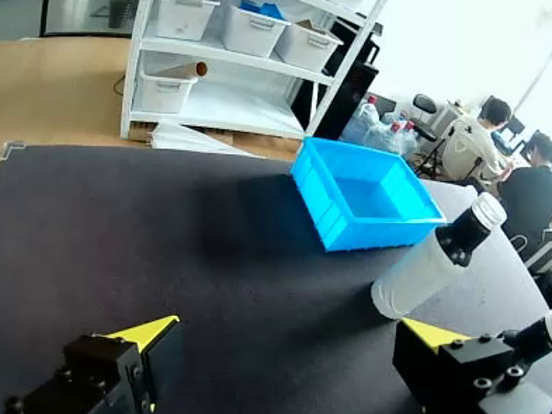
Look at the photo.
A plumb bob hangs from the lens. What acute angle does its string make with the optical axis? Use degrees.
49
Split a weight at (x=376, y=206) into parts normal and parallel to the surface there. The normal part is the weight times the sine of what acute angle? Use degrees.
88
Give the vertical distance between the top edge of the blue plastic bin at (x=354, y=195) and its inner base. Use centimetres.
6.7
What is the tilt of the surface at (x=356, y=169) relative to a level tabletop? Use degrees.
85
